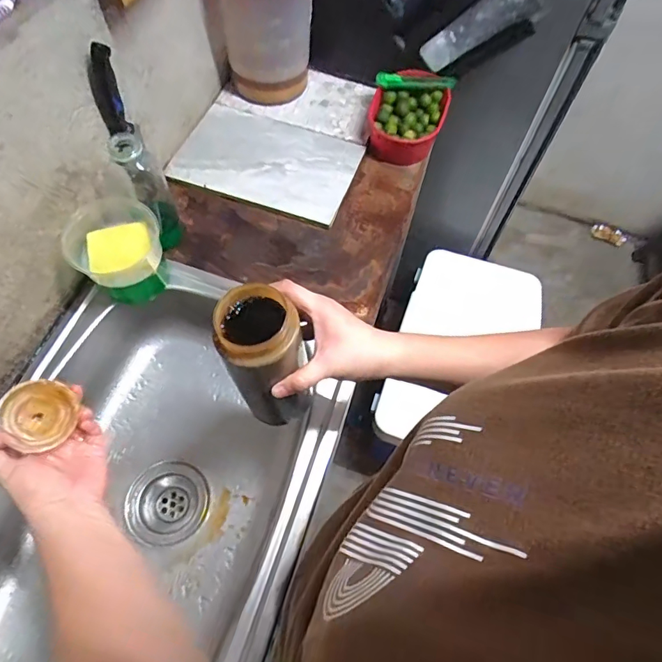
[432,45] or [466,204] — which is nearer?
[432,45]

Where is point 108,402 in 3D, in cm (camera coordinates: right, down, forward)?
(-34.6, 11.1, 70.3)

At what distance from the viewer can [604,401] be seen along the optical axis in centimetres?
21.7

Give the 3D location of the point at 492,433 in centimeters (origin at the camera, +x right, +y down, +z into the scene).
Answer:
(9.0, 5.7, 25.6)

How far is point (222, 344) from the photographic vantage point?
37.1 centimetres

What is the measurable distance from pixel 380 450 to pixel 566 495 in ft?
4.32

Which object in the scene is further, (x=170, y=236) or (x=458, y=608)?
(x=170, y=236)

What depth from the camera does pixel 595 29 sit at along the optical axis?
0.80 meters

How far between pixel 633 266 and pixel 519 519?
2076 millimetres

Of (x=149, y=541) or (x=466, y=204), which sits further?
(x=466, y=204)

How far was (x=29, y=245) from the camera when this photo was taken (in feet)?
1.74

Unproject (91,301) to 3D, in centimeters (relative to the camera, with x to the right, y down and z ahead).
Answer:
(-33.8, -4.1, 63.8)

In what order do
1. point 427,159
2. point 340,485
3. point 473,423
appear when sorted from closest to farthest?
point 473,423 < point 427,159 < point 340,485

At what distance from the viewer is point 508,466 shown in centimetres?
24.0

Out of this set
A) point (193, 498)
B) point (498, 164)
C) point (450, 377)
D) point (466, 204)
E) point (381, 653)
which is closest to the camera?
point (381, 653)

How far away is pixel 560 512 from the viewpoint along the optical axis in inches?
8.22

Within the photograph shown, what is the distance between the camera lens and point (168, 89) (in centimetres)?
70.2

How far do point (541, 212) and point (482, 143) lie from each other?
999mm

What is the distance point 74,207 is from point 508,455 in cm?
58.9

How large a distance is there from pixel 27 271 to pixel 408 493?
0.52 metres

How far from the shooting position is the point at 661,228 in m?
1.87

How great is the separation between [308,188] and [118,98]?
30.2 cm

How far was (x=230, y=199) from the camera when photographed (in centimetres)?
74.0
